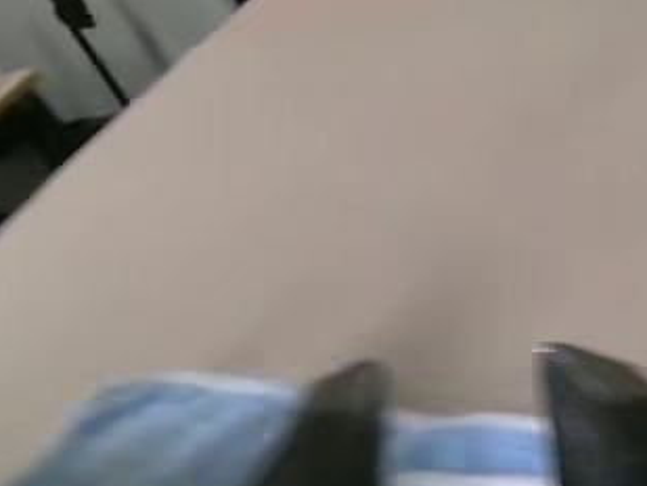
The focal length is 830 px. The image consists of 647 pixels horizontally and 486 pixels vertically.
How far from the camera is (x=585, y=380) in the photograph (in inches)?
3.25

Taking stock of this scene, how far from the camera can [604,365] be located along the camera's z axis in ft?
0.284

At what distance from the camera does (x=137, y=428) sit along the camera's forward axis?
34.9 centimetres

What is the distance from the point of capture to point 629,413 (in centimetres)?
7.5

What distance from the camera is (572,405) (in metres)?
0.083

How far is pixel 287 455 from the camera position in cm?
7.5

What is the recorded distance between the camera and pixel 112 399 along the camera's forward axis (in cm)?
36.9

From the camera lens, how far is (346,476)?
71 millimetres

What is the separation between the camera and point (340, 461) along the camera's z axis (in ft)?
0.238
